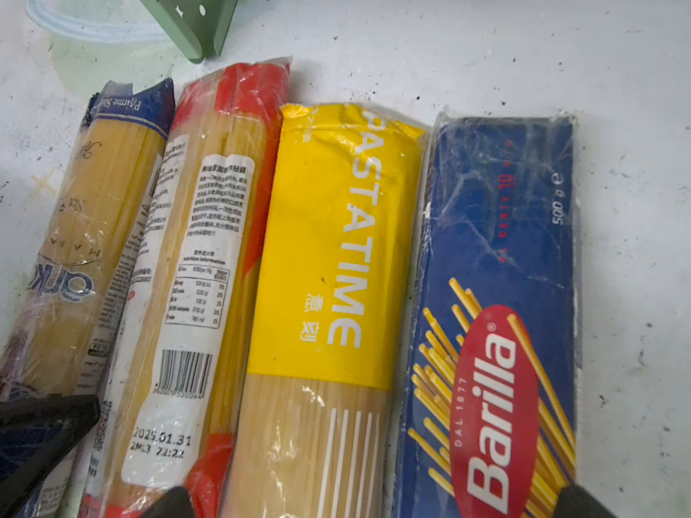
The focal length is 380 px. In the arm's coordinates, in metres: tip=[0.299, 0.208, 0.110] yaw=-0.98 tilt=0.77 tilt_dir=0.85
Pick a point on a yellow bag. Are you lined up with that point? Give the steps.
Yellow bag: at (335, 236)
Going straight down, the gripper lands at: (410, 465)
Offset right in the image ≈ -0.035 m
Offset up in the image ≈ 0.099 m
Image right, in the arm's axes = (cos(yaw), sin(yaw)) = (cos(-0.98), sin(-0.98)) = (0.557, -0.830)
Image up, in the arm's axes = (-sin(yaw), cos(yaw)) = (0.830, 0.557)
Move = offset right × image right + offset up × image up = -0.035 × (0.557, -0.830) + 0.099 × (0.830, 0.557) = (0.063, 0.084) m
Goal = tip + move = (0.299, 0.208) + (0.063, 0.084) = (0.362, 0.292) m
Distance to move = √(0.063² + 0.084²) = 0.105 m
Lined up (within 0.02 m)? 0.105 ≥ 0.02, so no
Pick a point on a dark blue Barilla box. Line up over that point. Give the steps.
Dark blue Barilla box: at (500, 282)
Going straight down, the gripper lands at: (410, 465)
Offset right in the image ≈ 0.041 m
Offset up in the image ≈ 0.069 m
Image right, in the arm's axes = (cos(yaw), sin(yaw)) = (cos(-0.98), sin(-0.98)) = (0.557, -0.830)
Image up, in the arm's axes = (-sin(yaw), cos(yaw)) = (0.830, 0.557)
Move = offset right × image right + offset up × image up = 0.041 × (0.557, -0.830) + 0.069 × (0.830, 0.557) = (0.080, 0.004) m
Goal = tip + move = (0.299, 0.208) + (0.080, 0.004) = (0.379, 0.212) m
Distance to move = √(0.080² + 0.004²) = 0.080 m
Lined up before moving (within 0.02 m)? 0.080 ≥ 0.02, so no
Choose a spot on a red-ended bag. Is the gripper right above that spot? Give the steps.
Red-ended bag: at (204, 224)
Going straight down, the gripper lands at: (410, 465)
Offset right in the image ≈ -0.107 m
Offset up in the image ≈ 0.110 m
Image right, in the arm's axes = (cos(yaw), sin(yaw)) = (cos(-0.98), sin(-0.98)) = (0.557, -0.830)
Image up, in the arm's axes = (-sin(yaw), cos(yaw)) = (0.830, 0.557)
Move = offset right × image right + offset up × image up = -0.107 × (0.557, -0.830) + 0.110 × (0.830, 0.557) = (0.032, 0.150) m
Goal = tip + move = (0.299, 0.208) + (0.032, 0.150) = (0.331, 0.358) m
Distance to move = √(0.032² + 0.150²) = 0.153 m
Lined up (within 0.02 m)? 0.153 ≥ 0.02, so no
